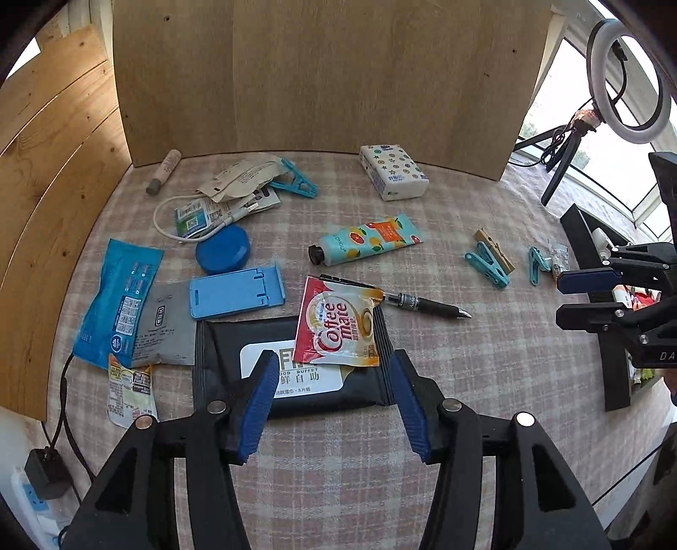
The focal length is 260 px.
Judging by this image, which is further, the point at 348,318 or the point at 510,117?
the point at 510,117

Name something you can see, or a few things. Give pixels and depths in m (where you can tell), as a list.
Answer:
- black pen (423, 304): 0.204 m
- black container (614, 372)

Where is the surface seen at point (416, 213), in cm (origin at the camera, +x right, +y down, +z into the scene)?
(8.8, -7.8, 26.1)

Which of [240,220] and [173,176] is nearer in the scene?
[240,220]

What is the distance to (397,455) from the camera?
157 millimetres

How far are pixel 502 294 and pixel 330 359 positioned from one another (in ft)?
0.620

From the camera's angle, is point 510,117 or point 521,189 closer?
point 510,117

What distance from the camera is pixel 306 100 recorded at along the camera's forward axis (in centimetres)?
23.8

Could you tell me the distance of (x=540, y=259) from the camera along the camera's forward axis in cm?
23.1

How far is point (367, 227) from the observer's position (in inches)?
8.97

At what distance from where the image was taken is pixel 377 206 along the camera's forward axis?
25.9cm

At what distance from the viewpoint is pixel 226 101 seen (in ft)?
0.741

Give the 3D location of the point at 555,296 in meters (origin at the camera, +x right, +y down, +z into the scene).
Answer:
(0.275, 0.012, 0.237)

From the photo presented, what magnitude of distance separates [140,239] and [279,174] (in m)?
0.165

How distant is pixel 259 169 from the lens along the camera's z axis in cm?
23.8

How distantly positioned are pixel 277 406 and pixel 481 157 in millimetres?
382

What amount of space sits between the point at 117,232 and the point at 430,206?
363 mm

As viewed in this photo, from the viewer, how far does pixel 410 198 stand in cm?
26.7
